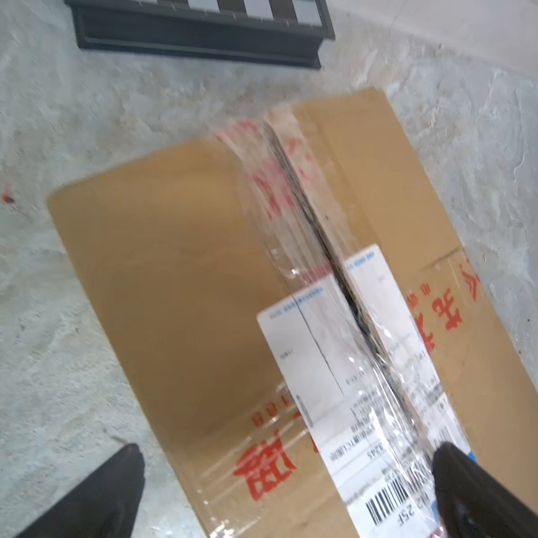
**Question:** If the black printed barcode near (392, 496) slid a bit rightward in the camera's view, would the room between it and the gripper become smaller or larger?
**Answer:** larger

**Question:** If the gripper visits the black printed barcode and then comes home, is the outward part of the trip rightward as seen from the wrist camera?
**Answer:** yes

